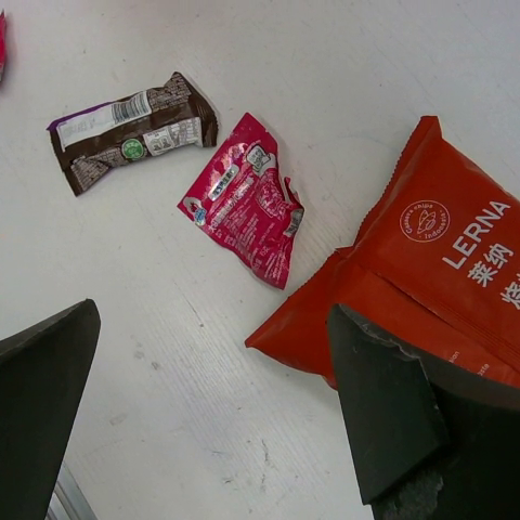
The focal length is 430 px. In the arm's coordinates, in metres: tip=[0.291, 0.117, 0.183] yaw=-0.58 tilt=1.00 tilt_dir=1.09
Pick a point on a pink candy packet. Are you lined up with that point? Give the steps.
Pink candy packet: pixel (247, 208)
Spot straight below the gripper: (257, 312)
Error right in the picture ~ -0.005 m
Error up in the picture ~ 0.075 m
Picture right, in the arm's axes = (cos(yaw), sin(yaw)) = (cos(-0.58), sin(-0.58)) = (0.836, -0.548)
Picture up, in the arm's axes = (-sin(yaw), cos(yaw)) = (0.548, 0.836)
Move = error right * picture right + error up * picture up = -0.005 * (0.836, -0.548) + 0.075 * (0.548, 0.836) = (0.037, 0.065) m
New position = tip + move = (0.291, 0.117) + (0.037, 0.065) = (0.328, 0.182) m
Distance to move = sqrt(0.037**2 + 0.065**2) = 0.075 m
Lined up (within 0.02 m)? 0.075 >= 0.02, so no
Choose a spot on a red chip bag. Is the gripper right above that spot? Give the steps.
Red chip bag: pixel (452, 265)
Spot straight below the gripper: (257, 312)
Error right in the picture ~ 0.112 m
Error up in the picture ~ 0.026 m
Picture right, in the arm's axes = (cos(yaw), sin(yaw)) = (cos(-0.58), sin(-0.58)) = (0.836, -0.548)
Picture up, in the arm's axes = (-sin(yaw), cos(yaw)) = (0.548, 0.836)
Move = error right * picture right + error up * picture up = 0.112 * (0.836, -0.548) + 0.026 * (0.548, 0.836) = (0.108, -0.040) m
New position = tip + move = (0.291, 0.117) + (0.108, -0.040) = (0.399, 0.077) m
Distance to move = sqrt(0.108**2 + (-0.040)**2) = 0.115 m
Lined up (within 0.02 m)? 0.115 >= 0.02, so no
